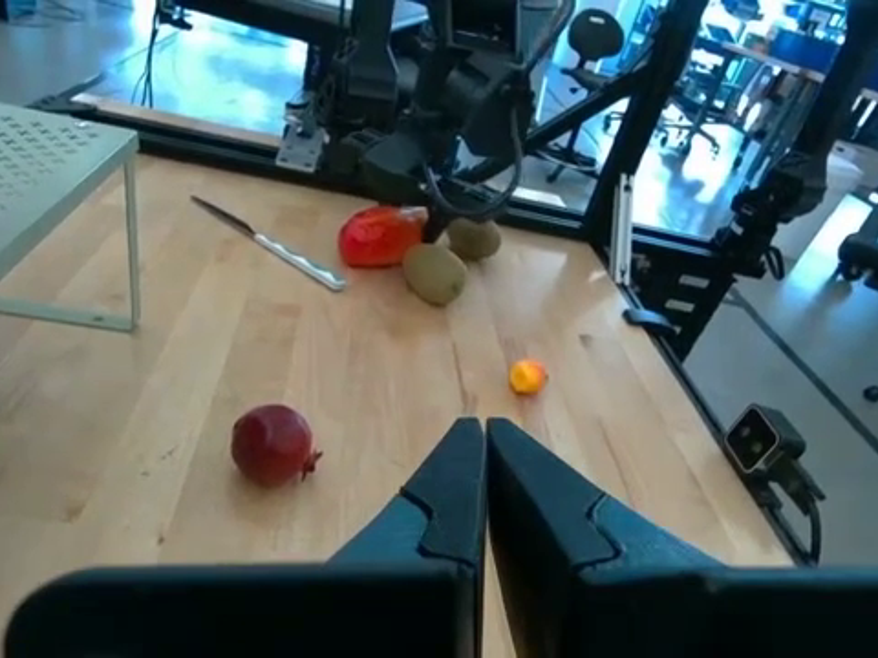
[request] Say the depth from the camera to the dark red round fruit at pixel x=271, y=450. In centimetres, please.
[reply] Its depth is about 35.0 cm.
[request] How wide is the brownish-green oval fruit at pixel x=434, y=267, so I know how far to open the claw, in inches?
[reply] Just about 2.7 in.
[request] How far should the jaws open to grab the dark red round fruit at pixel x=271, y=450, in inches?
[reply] About 1.9 in, judging by the image.
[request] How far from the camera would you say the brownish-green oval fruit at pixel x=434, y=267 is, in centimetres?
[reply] Close to 58.8 cm.
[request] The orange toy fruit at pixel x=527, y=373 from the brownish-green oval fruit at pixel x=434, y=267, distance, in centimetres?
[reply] I'd say 15.2 cm.
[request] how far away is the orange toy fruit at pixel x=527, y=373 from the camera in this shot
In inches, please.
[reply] Maybe 19.8 in.
